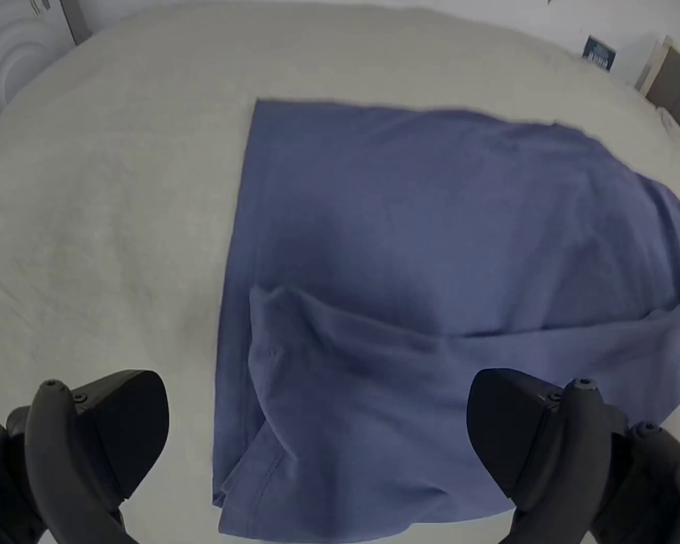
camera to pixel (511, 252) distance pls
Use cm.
21.9 centimeters

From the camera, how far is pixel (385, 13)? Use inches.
19.8 inches

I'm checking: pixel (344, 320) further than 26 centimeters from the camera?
no

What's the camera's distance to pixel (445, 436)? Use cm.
16.0 centimeters

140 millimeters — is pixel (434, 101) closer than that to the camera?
no

